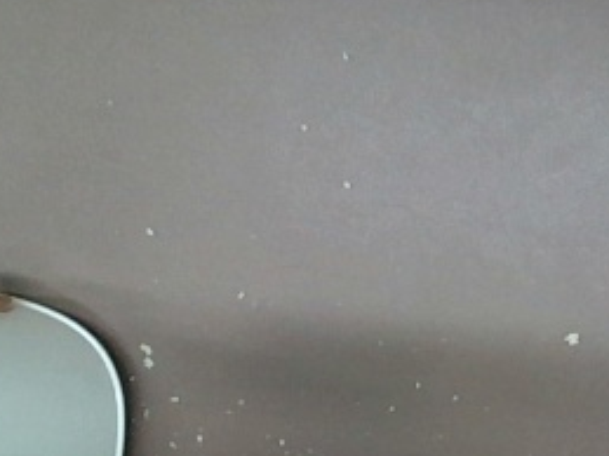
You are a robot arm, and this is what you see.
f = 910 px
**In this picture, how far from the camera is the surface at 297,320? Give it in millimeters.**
427 mm.

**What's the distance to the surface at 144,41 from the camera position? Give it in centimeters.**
44.2 cm.

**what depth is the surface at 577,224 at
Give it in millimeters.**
403 mm.

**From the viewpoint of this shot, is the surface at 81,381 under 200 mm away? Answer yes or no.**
No.

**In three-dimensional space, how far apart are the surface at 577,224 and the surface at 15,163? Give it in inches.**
10.2 in.

